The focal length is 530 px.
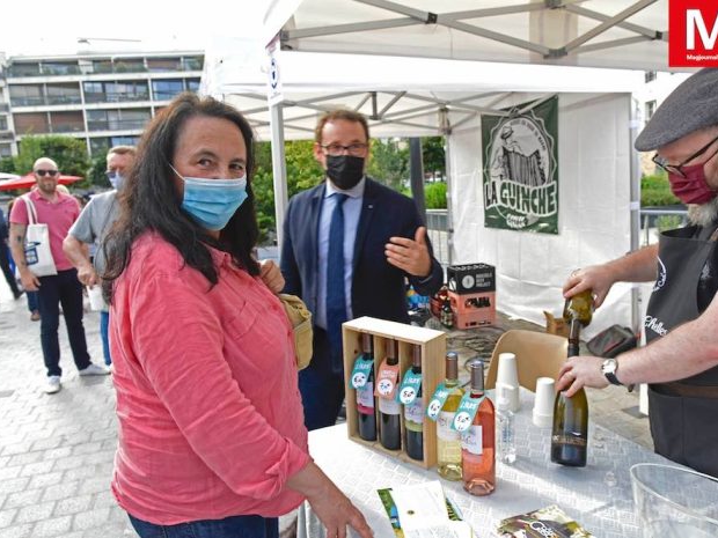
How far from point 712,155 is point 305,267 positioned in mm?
1623

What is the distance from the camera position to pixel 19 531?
289cm

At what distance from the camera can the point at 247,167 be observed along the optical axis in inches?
58.0

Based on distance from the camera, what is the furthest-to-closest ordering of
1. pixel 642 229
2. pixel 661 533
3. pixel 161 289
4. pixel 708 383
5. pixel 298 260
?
pixel 642 229
pixel 298 260
pixel 708 383
pixel 161 289
pixel 661 533

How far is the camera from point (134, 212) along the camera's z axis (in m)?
1.18

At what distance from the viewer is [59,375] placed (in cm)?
495

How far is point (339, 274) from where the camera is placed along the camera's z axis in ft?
7.61

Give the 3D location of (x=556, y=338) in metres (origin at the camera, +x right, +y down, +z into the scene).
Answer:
(0.94, 0.33, 2.48)

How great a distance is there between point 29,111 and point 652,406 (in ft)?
231

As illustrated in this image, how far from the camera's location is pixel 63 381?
5.19 m

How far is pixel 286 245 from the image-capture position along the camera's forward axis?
2.55 meters

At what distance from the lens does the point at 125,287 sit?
1069 mm

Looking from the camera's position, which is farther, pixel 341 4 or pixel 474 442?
pixel 341 4

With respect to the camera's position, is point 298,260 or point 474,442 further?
point 298,260

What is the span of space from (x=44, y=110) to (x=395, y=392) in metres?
70.0

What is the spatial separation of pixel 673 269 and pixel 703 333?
0.29 m

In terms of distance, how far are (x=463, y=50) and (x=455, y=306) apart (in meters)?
3.40

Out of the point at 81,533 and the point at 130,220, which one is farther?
the point at 81,533

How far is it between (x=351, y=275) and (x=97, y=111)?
6812cm

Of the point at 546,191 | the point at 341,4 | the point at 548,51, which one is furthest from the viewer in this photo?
the point at 546,191

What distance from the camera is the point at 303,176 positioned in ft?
52.0

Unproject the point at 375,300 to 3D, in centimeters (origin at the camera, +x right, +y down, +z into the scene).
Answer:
(7, 14, 233)

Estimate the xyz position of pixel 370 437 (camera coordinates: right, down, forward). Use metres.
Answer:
(0.04, 0.53, 1.66)
